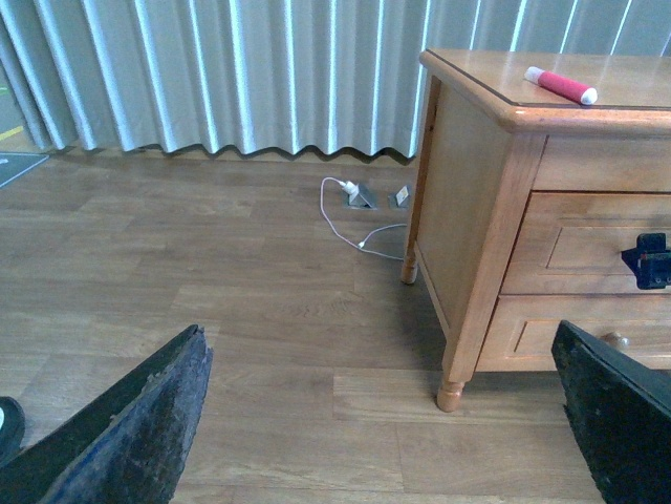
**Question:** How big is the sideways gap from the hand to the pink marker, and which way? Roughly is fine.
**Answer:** Right 9 in

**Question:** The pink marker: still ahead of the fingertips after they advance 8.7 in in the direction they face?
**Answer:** Yes

